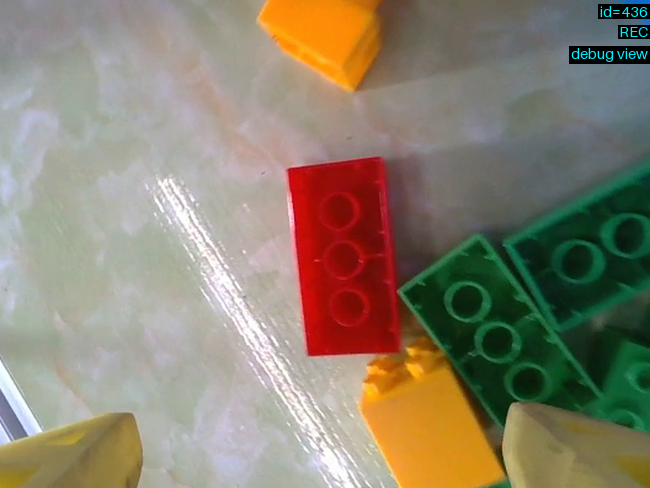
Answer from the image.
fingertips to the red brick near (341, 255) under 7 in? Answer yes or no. Yes
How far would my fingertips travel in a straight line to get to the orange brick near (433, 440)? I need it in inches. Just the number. 2.7
